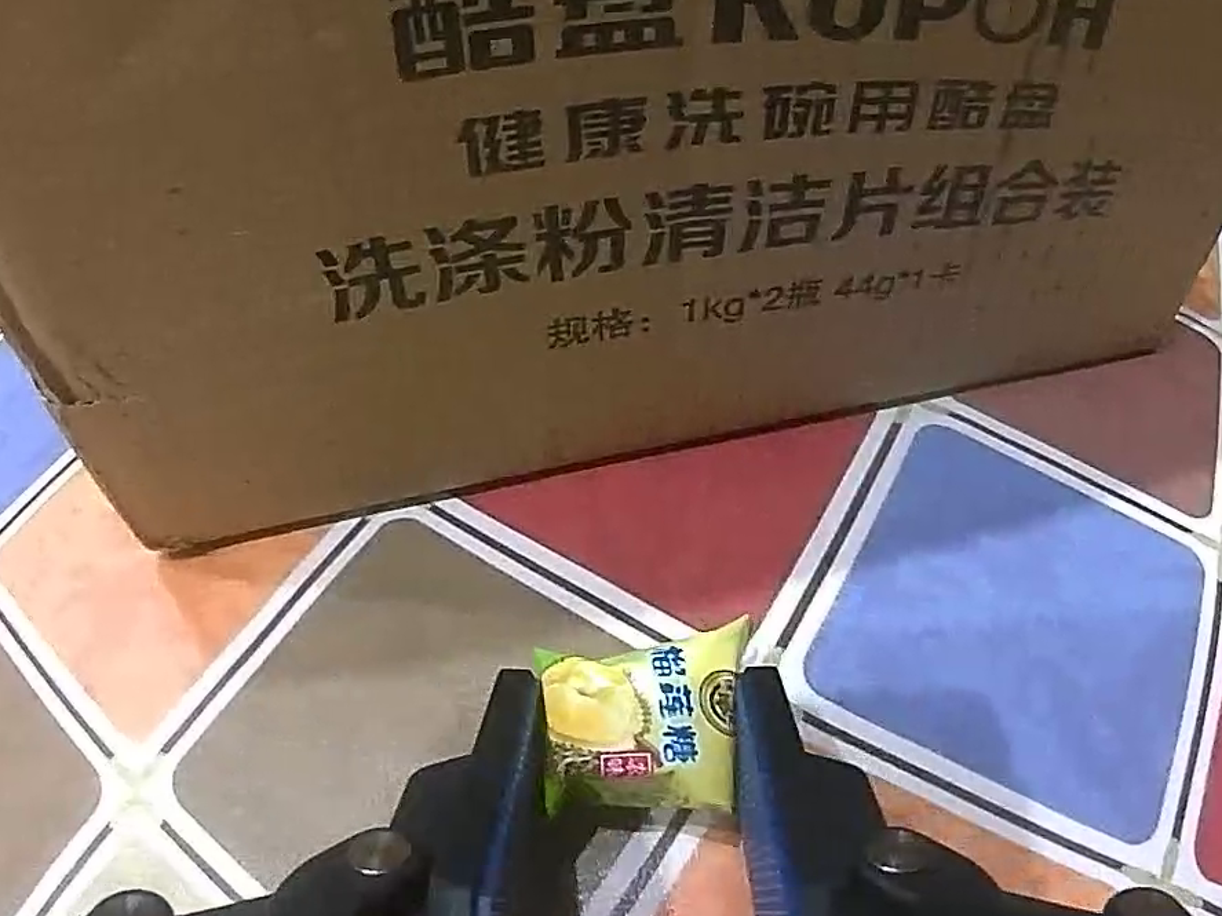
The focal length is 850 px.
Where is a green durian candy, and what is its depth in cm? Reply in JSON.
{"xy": [633, 736], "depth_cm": 11.4}
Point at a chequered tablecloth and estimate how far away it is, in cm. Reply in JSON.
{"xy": [1005, 619], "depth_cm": 13.9}
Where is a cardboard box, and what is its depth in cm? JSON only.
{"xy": [591, 68], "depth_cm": 9.4}
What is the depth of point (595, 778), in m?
0.113
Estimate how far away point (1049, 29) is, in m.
0.101
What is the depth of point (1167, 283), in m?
0.156
